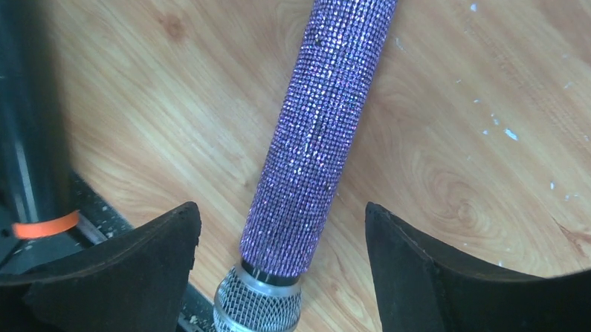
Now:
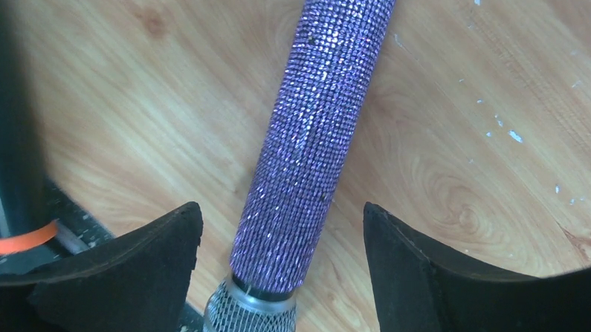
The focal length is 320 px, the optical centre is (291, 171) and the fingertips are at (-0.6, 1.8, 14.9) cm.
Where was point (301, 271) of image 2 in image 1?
[306, 258]
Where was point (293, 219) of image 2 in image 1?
[299, 206]
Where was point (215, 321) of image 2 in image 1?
[225, 304]
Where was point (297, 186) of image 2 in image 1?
[303, 176]
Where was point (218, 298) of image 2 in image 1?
[228, 282]
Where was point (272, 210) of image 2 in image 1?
[280, 198]
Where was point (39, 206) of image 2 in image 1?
[63, 196]
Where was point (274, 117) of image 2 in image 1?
[283, 113]
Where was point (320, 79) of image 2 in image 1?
[325, 77]
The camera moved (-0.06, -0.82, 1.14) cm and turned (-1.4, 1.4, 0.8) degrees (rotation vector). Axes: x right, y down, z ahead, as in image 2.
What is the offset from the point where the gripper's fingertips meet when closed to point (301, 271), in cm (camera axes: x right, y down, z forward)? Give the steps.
Match in image 1: (306, 258)
Lens distortion: small
With the camera's turn undone = (306, 258) rotated by (1.4, -1.4, -0.8) degrees = (299, 249)
Shift in y = 249 - 271 = -22 px
Pixels from centre = 249 - 171 = 78 px
Depth = (focal length * move down - pixels from centre * move ahead) / shift = (320 * (-0.82) - 78 * 1.14) / (-22) = (-262.4 - 88.92) / (-22) = -351.32 / (-22) = 16.0 cm
Right of the camera = (x - centre x) * depth / focal length = (301 - 291) * 16.0 / 320 = 0.5 cm
Down from the camera = (y - centre y) * depth / focal length = (271 - 171) * 16.0 / 320 = 5.0 cm
From the fingertips = (right, down, depth) - fingertips = (0.5, 5.0, 16.0) - (-0.6, 1.8, 14.9) = (1.1, 3.2, 1.1) cm
Between the fingers? no
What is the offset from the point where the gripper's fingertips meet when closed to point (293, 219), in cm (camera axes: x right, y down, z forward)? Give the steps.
Match in image 1: (299, 206)
Lens distortion: small
With the camera's turn undone = (299, 206) rotated by (1.4, -1.4, -0.8) degrees = (292, 198)
Shift in y = 198 - 219 = -21 px
Pixels from centre = 198 - 171 = 27 px
Depth = (focal length * move down - pixels from centre * move ahead) / shift = (320 * (-0.82) - 27 * 1.14) / (-21) = (-262.4 - 30.78) / (-21) = -293.18 / (-21) = 14.0 cm
Right of the camera = (x - centre x) * depth / focal length = (293 - 291) * 14.0 / 320 = 0.1 cm
Down from the camera = (y - centre y) * depth / focal length = (219 - 171) * 14.0 / 320 = 2.1 cm
From the fingertips = (right, down, depth) - fingertips = (0.1, 2.1, 14.0) - (-0.6, 1.8, 14.9) = (0.7, 0.3, -0.9) cm
Between the fingers? yes
